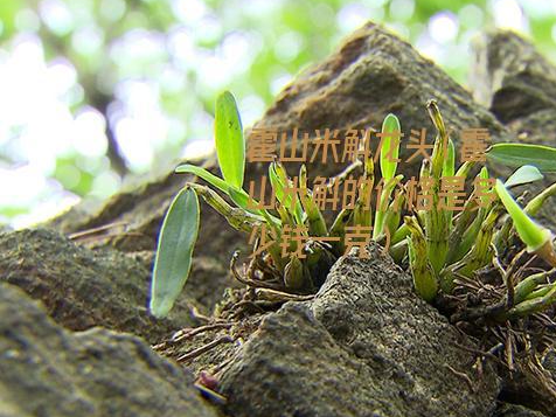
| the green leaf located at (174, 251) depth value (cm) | 26 |
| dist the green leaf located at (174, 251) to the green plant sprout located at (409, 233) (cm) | 7 |
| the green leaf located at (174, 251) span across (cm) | 1 |
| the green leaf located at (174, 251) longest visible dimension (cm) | 3 |
